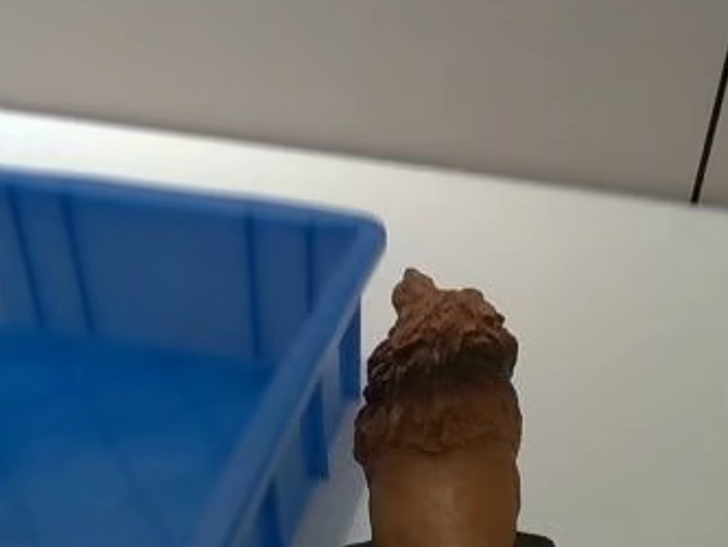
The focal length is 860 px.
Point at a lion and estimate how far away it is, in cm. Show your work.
Pixel: (433, 445)
Edges: (368, 507), (519, 507)
Size in pixels = 519 - 368 = 151 px
True size ≈ 2.9 cm
Depth = focal length · true size / size in pixels = 860 · 2.9 / 151 = 16.5 cm
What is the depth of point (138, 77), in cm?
55.2
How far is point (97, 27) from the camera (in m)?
0.54
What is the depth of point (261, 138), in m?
0.56
